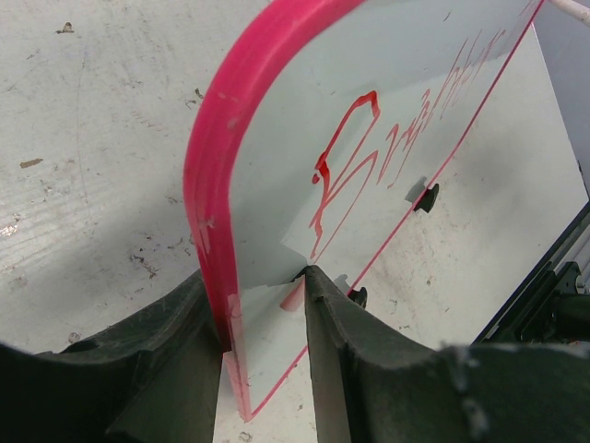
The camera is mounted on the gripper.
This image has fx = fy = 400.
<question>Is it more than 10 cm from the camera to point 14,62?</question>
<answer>yep</answer>
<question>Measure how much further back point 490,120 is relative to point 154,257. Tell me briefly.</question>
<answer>The extra depth of point 490,120 over point 154,257 is 26.2 cm.</answer>
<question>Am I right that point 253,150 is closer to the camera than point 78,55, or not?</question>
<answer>yep</answer>
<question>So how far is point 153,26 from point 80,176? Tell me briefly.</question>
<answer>Point 153,26 and point 80,176 are 12.3 cm apart.</answer>
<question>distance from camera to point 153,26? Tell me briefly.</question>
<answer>The camera sees point 153,26 at a depth of 28.3 cm.</answer>
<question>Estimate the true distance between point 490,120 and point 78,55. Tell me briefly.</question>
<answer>The real-world distance between point 490,120 and point 78,55 is approximately 48.4 cm.</answer>
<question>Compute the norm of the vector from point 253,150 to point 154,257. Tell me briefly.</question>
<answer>Taking depth into account, point 253,150 and point 154,257 are 22.0 cm apart.</answer>
